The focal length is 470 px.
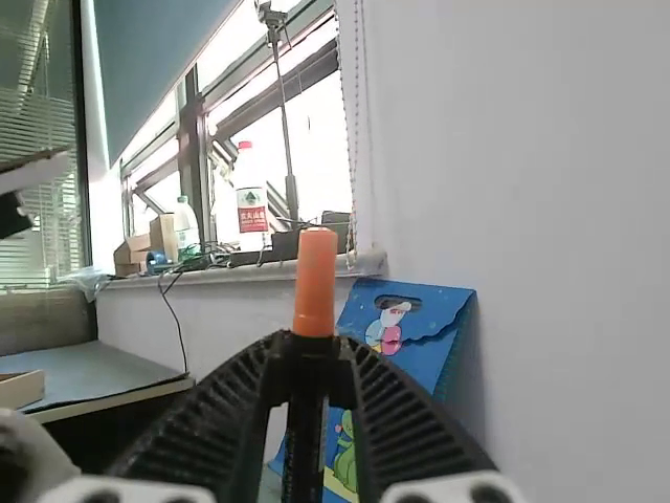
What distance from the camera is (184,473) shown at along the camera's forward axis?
0.077m

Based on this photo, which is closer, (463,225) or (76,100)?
(463,225)

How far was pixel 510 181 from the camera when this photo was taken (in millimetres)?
475

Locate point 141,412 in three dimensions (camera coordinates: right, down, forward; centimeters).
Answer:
(-51.2, 40.0, 118.7)

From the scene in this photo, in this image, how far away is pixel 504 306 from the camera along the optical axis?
0.481 meters

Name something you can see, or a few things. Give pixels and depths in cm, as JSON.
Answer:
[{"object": "marker", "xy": [315, 284], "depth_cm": 12.0}]

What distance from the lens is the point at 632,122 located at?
389 mm

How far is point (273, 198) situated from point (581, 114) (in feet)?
2.252

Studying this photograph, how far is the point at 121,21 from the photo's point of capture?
1.823 m

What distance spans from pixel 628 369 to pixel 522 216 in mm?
162

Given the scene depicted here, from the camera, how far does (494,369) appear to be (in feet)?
1.610

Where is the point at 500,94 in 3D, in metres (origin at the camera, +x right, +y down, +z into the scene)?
(0.158, -0.161, 0.484)

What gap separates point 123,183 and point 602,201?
2.236 m

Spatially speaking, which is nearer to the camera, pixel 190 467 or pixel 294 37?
pixel 190 467

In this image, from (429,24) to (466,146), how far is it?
0.160m

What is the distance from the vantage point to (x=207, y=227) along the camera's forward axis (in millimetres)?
1454

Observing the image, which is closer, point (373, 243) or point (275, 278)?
point (373, 243)

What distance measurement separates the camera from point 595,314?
0.413 metres
